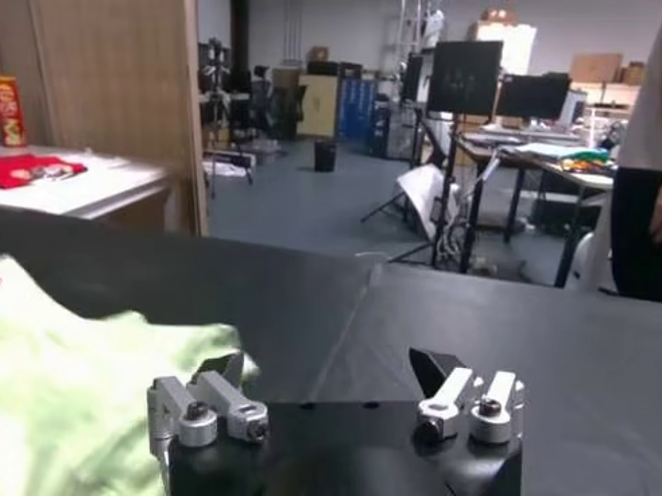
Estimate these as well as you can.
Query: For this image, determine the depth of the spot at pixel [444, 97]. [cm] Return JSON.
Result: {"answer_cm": 215}
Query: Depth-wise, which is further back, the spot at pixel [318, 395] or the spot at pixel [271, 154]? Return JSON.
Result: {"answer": "spot at pixel [271, 154]"}
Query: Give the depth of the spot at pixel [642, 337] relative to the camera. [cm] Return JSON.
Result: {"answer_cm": 51}
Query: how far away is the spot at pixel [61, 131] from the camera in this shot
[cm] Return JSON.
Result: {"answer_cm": 150}
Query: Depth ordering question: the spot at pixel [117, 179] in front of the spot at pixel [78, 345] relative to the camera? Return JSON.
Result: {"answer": false}
